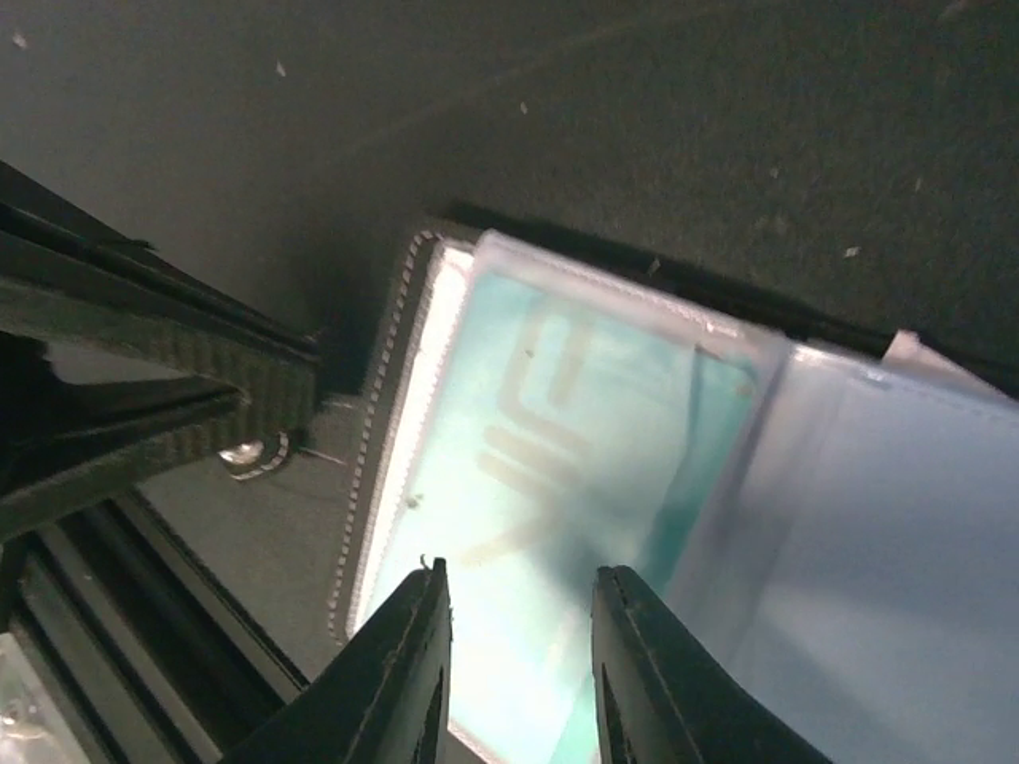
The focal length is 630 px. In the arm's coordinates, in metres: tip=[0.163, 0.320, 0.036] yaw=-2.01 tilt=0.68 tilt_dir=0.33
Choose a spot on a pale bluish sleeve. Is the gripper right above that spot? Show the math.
Pale bluish sleeve: at (892, 541)
Spot straight below the gripper: (566, 573)
Gap right in the image ≈ 0.050 m
Gap up in the image ≈ 0.009 m
Image right, in the arm's axes = (cos(yaw), sin(yaw)) = (cos(-2.01), sin(-2.01)) = (-0.425, -0.905)
Image up, in the arm's axes = (-sin(yaw), cos(yaw)) = (0.905, -0.425)
Move = gap right × image right + gap up × image up = 0.050 × (-0.425, -0.905) + 0.009 × (0.905, -0.425) = (-0.013, -0.049) m
Target = tip + move = (0.163, 0.320) + (-0.013, -0.049) = (0.150, 0.271) m
Distance to move = √((-0.013)² + (-0.049)²) = 0.051 m
Lined up (within 0.02 m)? 0.051 ≥ 0.02, so no
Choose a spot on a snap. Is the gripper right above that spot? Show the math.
Snap: at (255, 459)
Spot straight below the gripper: (566, 573)
Gap right in the image ≈ -0.095 m
Gap up in the image ≈ 0.015 m
Image right, in the arm's axes = (cos(yaw), sin(yaw)) = (cos(-2.01), sin(-2.01)) = (-0.425, -0.905)
Image up, in the arm's axes = (-sin(yaw), cos(yaw)) = (0.905, -0.425)
Move = gap right × image right + gap up × image up = -0.095 × (-0.425, -0.905) + 0.015 × (0.905, -0.425) = (0.054, 0.080) m
Target = tip + move = (0.163, 0.320) + (0.054, 0.080) = (0.217, 0.400) m
Distance to move = √(0.054² + 0.080²) = 0.097 m
Lined up (within 0.02 m)? 0.097 ≥ 0.02, so no
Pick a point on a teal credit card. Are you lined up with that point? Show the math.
Teal credit card: at (542, 430)
Spot straight below the gripper: (566, 573)
Gap right in the image ≈ -0.004 m
Gap up in the image ≈ 0.025 m
Image right, in the arm's axes = (cos(yaw), sin(yaw)) = (cos(-2.01), sin(-2.01)) = (-0.425, -0.905)
Image up, in the arm's axes = (-sin(yaw), cos(yaw)) = (0.905, -0.425)
Move = gap right × image right + gap up × image up = -0.004 × (-0.425, -0.905) + 0.025 × (0.905, -0.425) = (0.024, -0.007) m
Target = tip + move = (0.163, 0.320) + (0.024, -0.007) = (0.187, 0.313) m
Distance to move = √(0.024² + (-0.007)²) = 0.025 m
Lined up (within 0.02 m)? 0.025 ≥ 0.02, so no
